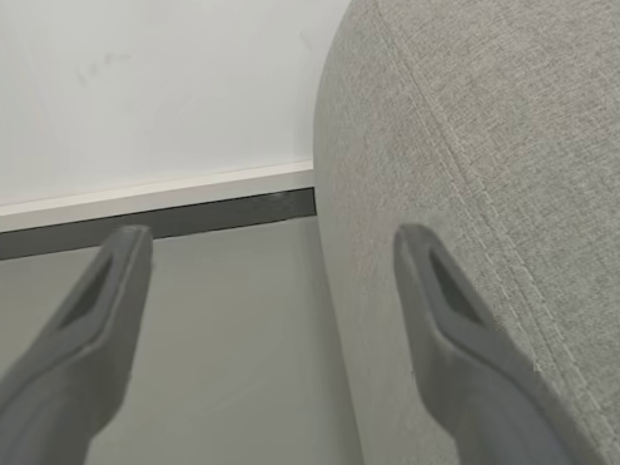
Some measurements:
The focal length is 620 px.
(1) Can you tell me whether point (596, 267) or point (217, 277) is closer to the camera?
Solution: point (596, 267)
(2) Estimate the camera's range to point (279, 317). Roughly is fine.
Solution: 587 mm
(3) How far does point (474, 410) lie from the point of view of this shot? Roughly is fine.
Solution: 76 mm
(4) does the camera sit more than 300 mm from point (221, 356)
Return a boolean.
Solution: true
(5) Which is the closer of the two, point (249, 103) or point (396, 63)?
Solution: point (396, 63)
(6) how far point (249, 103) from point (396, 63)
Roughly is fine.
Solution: 304 mm
